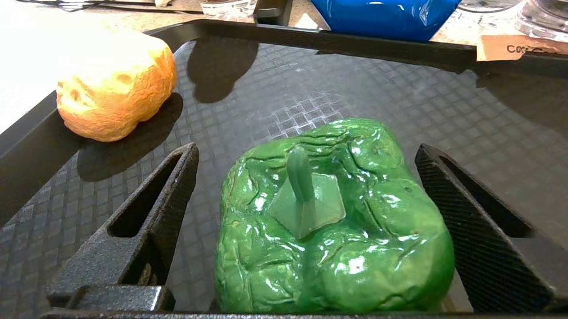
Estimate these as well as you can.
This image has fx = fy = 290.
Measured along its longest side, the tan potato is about 3.6 inches.
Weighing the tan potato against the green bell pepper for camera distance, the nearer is the green bell pepper.
